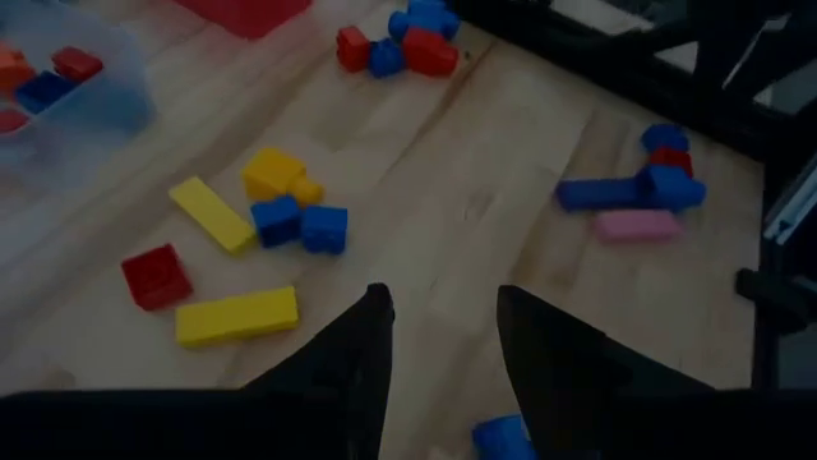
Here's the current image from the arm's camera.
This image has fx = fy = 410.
Relative to the yellow block @ (259, 313), does the smaller blue block @ (387, 61) belong to the background or the foreground of the shot?
Answer: the background
If the yellow block @ (259, 313) were slid straight toward the smaller blue block @ (387, 61), would it move right or left across the image?
Answer: right
Is it correct to say that the smaller blue block @ (387, 61) sits farther from the camera than the yellow block @ (259, 313)?
Answer: yes
To centre the yellow block @ (259, 313) in a zoomed-in view, which direction should the view window pan, left or right?
Answer: left
Scrolling through this picture from its upper end, which of the smaller blue block @ (387, 61) or the small blue block @ (276, 215) do you come across first?
Answer: the smaller blue block
